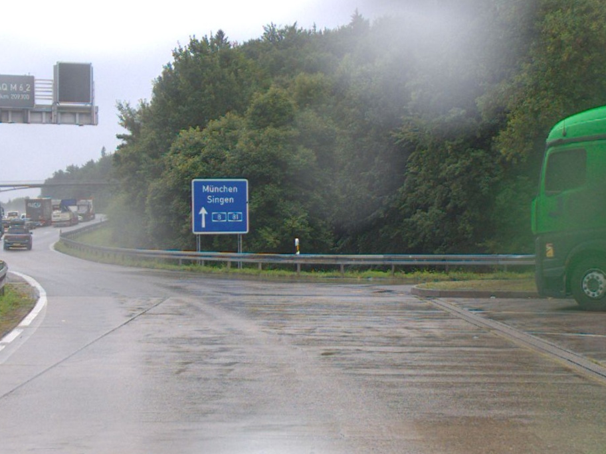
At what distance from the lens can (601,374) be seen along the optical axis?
11.7 meters

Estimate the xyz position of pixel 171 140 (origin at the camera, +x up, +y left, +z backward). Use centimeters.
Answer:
(463, 737, -5964)

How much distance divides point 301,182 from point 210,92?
9.67 metres

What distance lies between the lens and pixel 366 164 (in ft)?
218

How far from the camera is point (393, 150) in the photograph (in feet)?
197

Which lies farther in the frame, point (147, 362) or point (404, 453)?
point (147, 362)

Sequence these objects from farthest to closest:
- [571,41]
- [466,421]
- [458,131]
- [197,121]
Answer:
[197,121] > [458,131] > [571,41] > [466,421]

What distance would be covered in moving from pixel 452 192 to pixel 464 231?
6.46ft

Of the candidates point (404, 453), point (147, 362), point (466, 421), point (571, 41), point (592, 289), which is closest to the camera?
point (404, 453)

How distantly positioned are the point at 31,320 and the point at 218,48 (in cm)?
4542

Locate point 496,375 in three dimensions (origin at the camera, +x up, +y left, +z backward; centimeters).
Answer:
(-148, -202, -1133)

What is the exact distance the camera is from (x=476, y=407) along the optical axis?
9.29m

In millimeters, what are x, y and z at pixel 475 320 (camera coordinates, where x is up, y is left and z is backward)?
(-1548, -2965, -18655)

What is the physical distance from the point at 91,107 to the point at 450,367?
33.9m

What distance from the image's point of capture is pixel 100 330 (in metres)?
16.0

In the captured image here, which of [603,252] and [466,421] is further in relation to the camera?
[603,252]

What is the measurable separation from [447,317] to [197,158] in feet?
110

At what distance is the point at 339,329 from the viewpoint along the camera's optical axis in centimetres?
1657

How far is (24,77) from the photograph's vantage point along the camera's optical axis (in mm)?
42535

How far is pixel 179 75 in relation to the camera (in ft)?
206

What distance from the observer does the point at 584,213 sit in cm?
2054

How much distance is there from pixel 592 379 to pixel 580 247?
9877 mm
